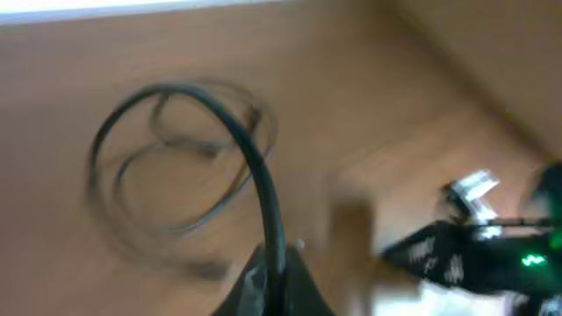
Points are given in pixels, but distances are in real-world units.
Quick check: how far is pixel x=97, y=286 from pixel x=416, y=15?
My estimate is 97.4 centimeters.
what's the gap in depth from pixel x=286, y=275 to pixel x=427, y=79
My estimate is 66.5 centimeters.
Find the distance between pixel x=533, y=111 and pixel x=427, y=79.
approx 26.7 centimeters
pixel x=533, y=111 further from lens than pixel x=97, y=286
True or false?
true
Pick the farther one: pixel x=416, y=15 or pixel x=101, y=219.
That's pixel x=416, y=15.
please estimate depth for pixel x=254, y=201
The depth is 38.4 centimeters.
Pixel x=254, y=201 from pixel x=286, y=275, distance?
Approximately 31.5 centimeters.
